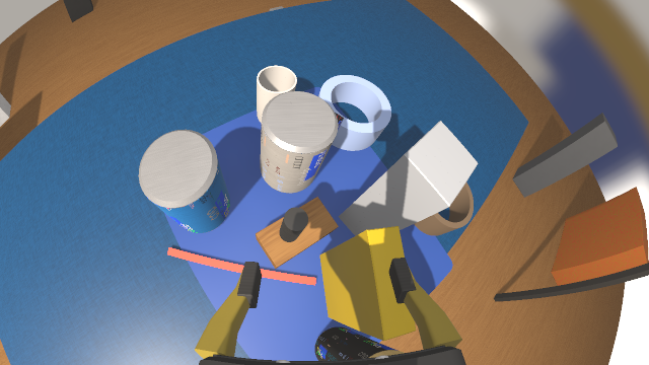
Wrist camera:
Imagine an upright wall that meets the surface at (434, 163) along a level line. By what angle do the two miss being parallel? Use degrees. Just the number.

90

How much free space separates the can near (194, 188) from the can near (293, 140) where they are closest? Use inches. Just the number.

2

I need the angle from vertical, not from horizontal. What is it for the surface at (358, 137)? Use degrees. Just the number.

1

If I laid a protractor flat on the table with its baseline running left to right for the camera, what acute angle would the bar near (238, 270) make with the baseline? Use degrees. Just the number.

7

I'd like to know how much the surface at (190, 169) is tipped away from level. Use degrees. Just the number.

0

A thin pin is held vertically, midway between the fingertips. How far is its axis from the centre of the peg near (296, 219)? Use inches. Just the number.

2

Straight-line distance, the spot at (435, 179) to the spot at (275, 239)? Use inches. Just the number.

7

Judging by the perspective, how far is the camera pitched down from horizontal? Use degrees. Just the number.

63

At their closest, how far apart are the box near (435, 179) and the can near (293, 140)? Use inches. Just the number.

2

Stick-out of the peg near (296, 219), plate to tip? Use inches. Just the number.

2

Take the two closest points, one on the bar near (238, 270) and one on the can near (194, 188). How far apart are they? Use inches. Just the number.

1

